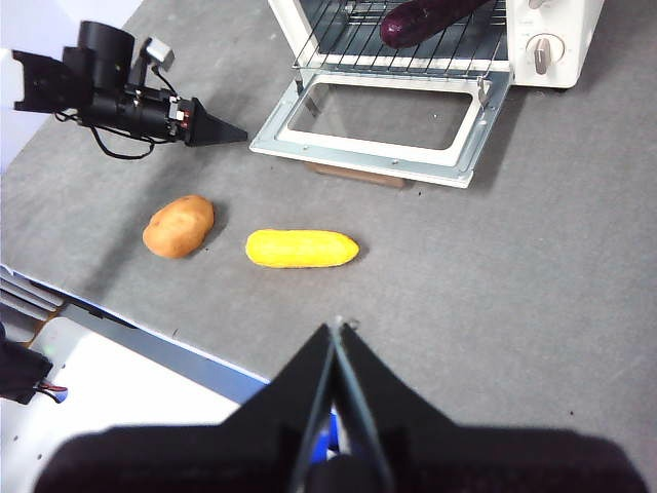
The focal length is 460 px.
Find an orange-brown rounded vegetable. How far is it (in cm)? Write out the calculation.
Position in the image: (177, 230)
Edges: (148, 248), (212, 206)
Size in the image = sqrt((212 - 148)**2 + (248 - 206)**2) = 77 px
Physical size ~ 9.2 cm
Distance from the camera = focal length * physical size / size in the image = 460 * 9.2 / 77 = 55.0 cm
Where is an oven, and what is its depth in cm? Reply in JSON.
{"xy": [371, 107], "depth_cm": 63.1}
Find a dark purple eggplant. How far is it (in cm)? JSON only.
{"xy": [412, 23], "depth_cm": 50.2}
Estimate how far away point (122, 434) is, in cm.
5.6
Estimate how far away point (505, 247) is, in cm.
47.1
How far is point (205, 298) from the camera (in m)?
0.56
